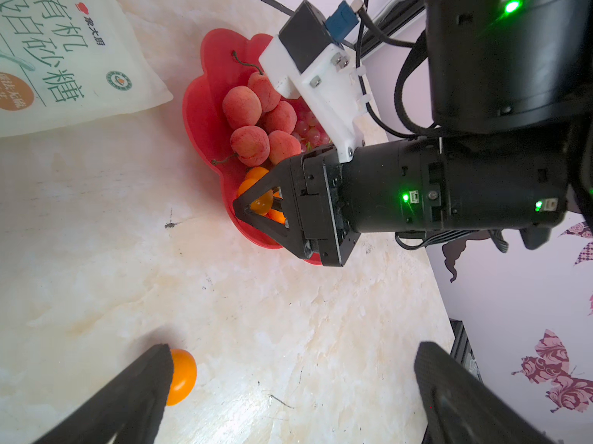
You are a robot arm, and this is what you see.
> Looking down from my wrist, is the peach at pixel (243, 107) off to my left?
yes
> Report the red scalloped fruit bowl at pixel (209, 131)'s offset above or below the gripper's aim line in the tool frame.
41 mm up
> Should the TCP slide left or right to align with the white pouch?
left
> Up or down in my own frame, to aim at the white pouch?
up
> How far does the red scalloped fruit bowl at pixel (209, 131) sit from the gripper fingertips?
212 mm
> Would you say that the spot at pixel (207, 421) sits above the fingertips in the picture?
no
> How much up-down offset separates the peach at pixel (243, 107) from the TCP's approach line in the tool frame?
59 mm up
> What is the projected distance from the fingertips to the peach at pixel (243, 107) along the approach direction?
222 mm
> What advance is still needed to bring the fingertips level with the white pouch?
140 mm
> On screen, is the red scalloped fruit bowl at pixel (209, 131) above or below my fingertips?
above
